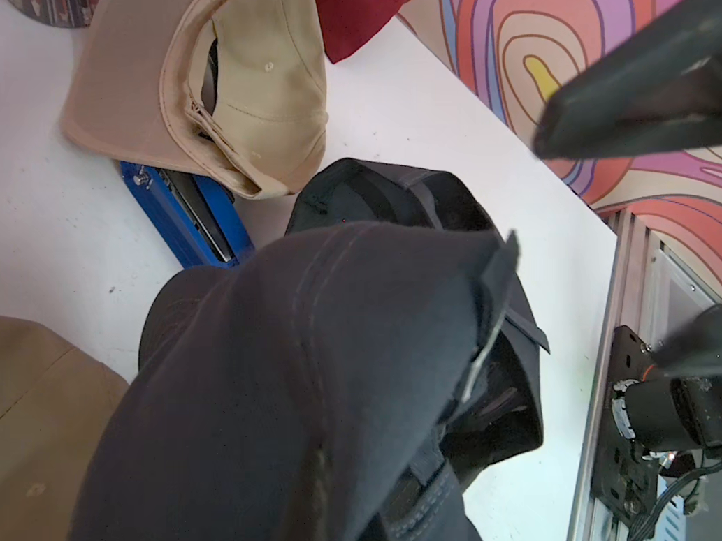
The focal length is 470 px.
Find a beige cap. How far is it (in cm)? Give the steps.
Position in the image: (180, 3)
Opposite edges: (93, 15), (325, 83)
Size in pixels = √((325 − 93)² + (83 − 15)²) = 242 px
Physical size ≈ 20.3 cm
Distance = focal length × physical size ÷ size in pixels = 470 × 20.3 ÷ 242 = 39.4 cm
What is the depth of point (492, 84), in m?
0.70
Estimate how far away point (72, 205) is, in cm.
34.0
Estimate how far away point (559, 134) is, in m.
0.10
